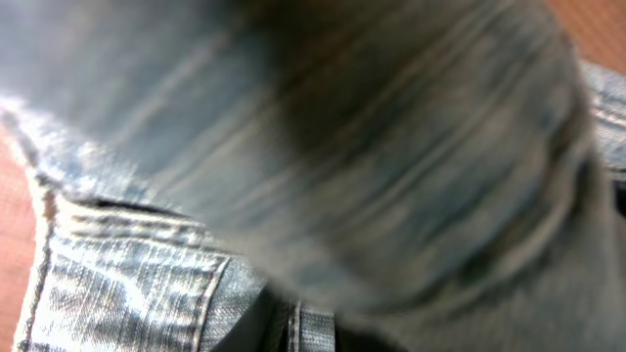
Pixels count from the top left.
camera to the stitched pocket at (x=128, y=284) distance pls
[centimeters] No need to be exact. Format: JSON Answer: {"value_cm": 9}
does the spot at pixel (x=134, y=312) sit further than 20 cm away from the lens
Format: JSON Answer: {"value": false}
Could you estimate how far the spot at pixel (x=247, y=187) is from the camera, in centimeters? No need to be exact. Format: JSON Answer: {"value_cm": 9}
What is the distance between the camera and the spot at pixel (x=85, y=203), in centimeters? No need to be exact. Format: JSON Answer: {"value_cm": 9}
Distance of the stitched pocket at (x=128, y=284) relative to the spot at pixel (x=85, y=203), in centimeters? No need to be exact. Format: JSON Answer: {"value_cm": 3}
